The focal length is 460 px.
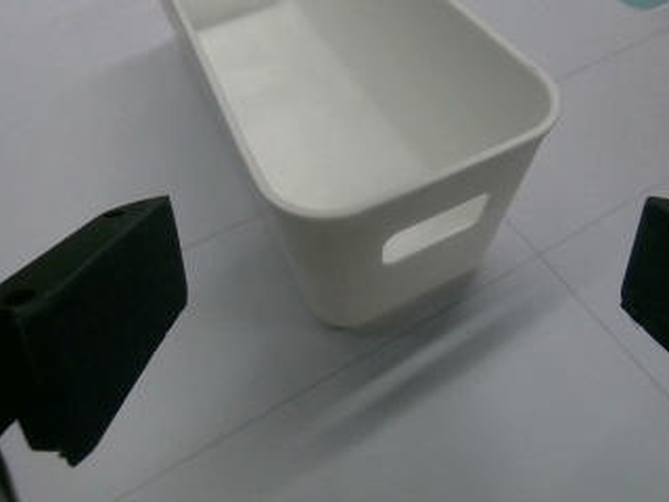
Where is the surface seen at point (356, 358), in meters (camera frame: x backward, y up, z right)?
(-0.194, -0.046, 0.010)

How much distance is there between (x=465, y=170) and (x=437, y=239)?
0.132 feet

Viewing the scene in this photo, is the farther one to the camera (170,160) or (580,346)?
(170,160)

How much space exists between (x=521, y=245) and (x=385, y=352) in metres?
0.086

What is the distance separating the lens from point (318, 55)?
30.1 centimetres

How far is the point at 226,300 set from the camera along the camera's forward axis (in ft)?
0.707

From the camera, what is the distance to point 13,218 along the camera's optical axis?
0.252 meters

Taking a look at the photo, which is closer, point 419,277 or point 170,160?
point 419,277

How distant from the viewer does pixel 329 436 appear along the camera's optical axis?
179 mm

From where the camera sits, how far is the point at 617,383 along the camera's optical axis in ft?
0.581

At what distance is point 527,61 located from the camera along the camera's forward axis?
143mm

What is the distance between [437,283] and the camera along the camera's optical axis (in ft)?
0.650

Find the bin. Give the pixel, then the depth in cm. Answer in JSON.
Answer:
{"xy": [371, 134], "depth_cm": 26.0}

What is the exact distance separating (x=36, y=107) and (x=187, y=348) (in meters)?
0.202

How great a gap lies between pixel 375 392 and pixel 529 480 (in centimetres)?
6.7

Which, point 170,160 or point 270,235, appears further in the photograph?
point 170,160

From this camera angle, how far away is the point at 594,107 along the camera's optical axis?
0.851 feet

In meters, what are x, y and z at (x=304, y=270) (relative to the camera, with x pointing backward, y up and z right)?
(-0.156, -0.007, -0.010)
